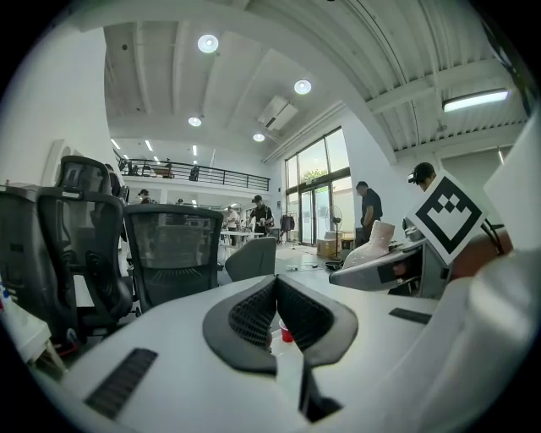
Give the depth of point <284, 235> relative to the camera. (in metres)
5.387 metres
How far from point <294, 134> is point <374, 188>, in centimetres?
344.0 centimetres
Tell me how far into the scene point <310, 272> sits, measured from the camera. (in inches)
84.1 inches
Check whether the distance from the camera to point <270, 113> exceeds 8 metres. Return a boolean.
false
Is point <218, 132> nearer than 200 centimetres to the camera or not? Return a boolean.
false
